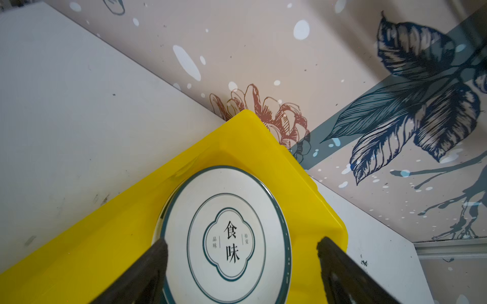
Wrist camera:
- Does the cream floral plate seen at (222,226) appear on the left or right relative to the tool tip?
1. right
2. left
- 2.
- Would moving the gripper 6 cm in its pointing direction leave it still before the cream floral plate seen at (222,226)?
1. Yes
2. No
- 1.
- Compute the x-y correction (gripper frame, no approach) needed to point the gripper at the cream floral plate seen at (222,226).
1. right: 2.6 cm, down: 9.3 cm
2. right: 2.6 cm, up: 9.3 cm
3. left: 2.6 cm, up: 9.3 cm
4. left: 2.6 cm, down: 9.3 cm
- 4.
